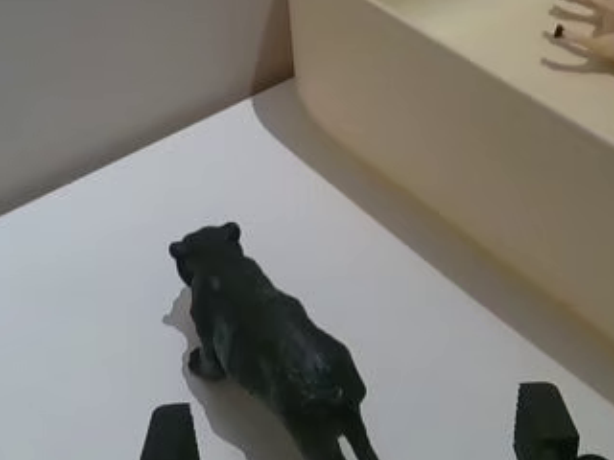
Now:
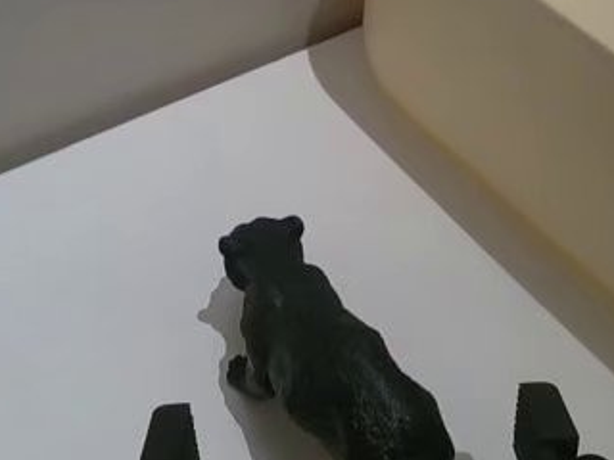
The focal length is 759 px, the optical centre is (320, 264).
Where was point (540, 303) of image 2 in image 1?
[458, 286]
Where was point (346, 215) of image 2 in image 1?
[288, 229]
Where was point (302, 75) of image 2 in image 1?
[248, 121]
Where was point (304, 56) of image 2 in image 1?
[248, 104]
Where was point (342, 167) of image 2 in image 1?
[284, 191]
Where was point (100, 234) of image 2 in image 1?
[77, 261]
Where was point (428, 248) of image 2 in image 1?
[360, 250]
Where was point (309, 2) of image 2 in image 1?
[248, 58]
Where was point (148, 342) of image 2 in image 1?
[121, 343]
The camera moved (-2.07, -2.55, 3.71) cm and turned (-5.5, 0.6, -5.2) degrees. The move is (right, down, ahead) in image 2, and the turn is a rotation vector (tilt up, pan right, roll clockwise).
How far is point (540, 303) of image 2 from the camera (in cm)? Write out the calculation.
Match in image 1: (458, 286)
Lens distortion: small
Corrected for the turn = (458, 286) rotated by (5.5, -0.6, 5.2) degrees = (451, 225)
Disparity in x = 451 − 540 = -89 px
Pixels from centre = 451 − 320 = 131 px
Depth = (focal length × move right − pixels from centre × move ahead) ÷ disparity = (759 × (-2.07) − 131 × 3.71) ÷ (-89) = (-1571.13 − 486.01) ÷ (-89) = -2057.14 ÷ (-89) = 23.1 cm
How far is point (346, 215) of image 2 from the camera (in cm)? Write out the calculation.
Match in image 1: (288, 229)
Lens distortion: small
Corrected for the turn = (288, 229) rotated by (5.5, -0.6, 5.2) degrees = (286, 152)
Disparity in y = 152 − 215 = -63 px
Pixels from centre = 152 − 264 = -112 px
Depth = (focal length × move down − pixels from centre × move ahead) ÷ disparity = (759 × (-2.55) − (-112) × 3.71) ÷ (-63) = (-1935.45 − (-415.52)) ÷ (-63) = -1519.93 ÷ (-63) = 24.1 cm
